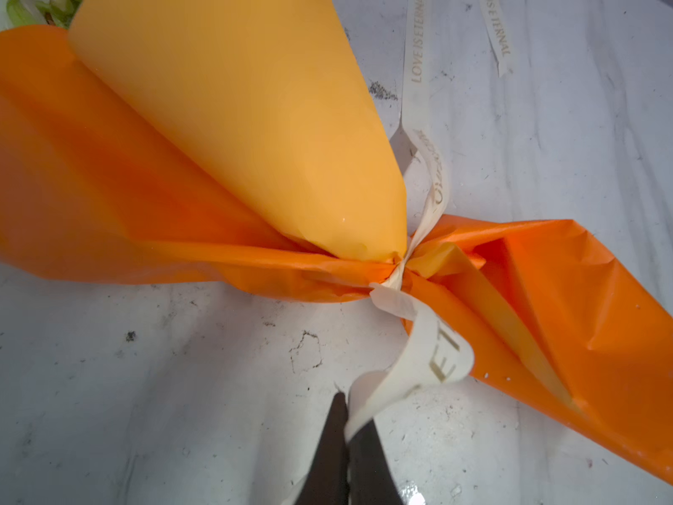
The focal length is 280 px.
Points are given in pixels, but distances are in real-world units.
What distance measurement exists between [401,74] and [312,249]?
0.678 ft

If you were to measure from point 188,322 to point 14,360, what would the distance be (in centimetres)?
9.5

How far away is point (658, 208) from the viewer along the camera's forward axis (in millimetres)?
245

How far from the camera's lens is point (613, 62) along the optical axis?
291mm

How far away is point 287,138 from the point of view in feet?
0.38

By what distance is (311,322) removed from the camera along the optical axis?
0.20m

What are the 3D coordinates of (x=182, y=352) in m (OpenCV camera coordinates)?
(-0.096, 0.058, 0.185)

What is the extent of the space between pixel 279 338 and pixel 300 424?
0.05 m

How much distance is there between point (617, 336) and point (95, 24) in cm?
26.1

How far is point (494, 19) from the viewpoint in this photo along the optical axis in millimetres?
291

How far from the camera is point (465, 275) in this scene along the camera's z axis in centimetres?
14.4

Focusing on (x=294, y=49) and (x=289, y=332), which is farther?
(x=289, y=332)

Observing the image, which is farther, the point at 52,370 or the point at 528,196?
the point at 528,196

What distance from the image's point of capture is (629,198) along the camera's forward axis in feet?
0.81

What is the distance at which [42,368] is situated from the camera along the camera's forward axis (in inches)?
6.96

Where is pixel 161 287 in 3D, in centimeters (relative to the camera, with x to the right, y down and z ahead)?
(-11.4, 2.1, 19.4)

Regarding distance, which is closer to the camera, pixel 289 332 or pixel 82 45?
pixel 82 45

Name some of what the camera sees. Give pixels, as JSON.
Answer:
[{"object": "cream printed ribbon", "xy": [436, 359]}]
